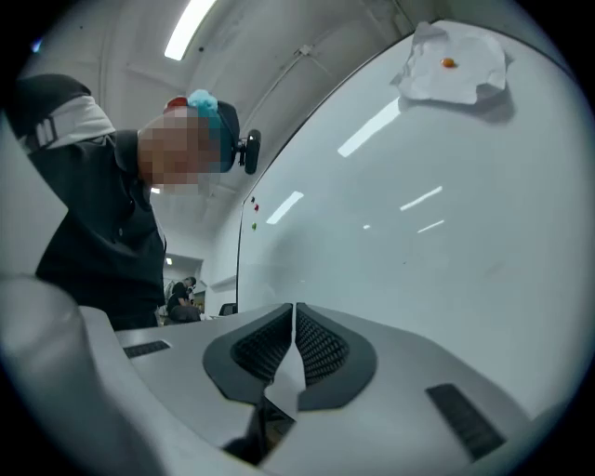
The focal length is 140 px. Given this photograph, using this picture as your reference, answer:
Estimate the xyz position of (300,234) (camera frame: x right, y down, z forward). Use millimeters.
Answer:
(8, -2, 340)

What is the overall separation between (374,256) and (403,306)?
0.082 m

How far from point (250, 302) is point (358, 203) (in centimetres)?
50.0

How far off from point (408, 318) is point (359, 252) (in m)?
0.121

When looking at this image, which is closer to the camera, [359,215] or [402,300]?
[402,300]

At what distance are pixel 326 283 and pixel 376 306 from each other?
9.8cm

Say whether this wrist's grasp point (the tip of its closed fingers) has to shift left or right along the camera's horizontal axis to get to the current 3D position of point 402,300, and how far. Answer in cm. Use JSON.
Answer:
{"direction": "right", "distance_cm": 14.7}

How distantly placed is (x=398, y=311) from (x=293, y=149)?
532 mm

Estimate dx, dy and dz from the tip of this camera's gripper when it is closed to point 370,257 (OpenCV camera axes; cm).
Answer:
(11.9, -1.9, 9.5)

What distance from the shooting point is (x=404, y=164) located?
0.173 m

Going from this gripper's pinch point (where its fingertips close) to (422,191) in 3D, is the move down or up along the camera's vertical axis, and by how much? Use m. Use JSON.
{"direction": "up", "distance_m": 0.114}

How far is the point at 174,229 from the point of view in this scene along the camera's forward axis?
290.7cm

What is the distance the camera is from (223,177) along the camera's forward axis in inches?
85.67

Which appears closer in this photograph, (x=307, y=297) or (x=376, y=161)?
(x=376, y=161)

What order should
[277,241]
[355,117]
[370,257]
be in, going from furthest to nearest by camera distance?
[277,241] → [355,117] → [370,257]

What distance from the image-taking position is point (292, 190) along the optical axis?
0.406 m

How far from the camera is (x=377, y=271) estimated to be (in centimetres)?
18.8

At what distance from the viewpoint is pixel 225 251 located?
243.7cm

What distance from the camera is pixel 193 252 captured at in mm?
3106

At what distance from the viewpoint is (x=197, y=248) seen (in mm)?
3189

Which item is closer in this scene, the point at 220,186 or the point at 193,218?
the point at 220,186

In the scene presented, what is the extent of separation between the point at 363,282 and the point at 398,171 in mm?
182

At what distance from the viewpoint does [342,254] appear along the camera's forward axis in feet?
0.793

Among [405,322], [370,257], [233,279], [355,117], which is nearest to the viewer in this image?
[405,322]

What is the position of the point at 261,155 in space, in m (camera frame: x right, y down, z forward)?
(-0.548, -1.229, 1.968)

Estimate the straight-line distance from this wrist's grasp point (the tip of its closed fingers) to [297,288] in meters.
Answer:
0.218

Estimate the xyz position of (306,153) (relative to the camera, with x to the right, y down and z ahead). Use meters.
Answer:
(0.027, -0.243, 0.384)
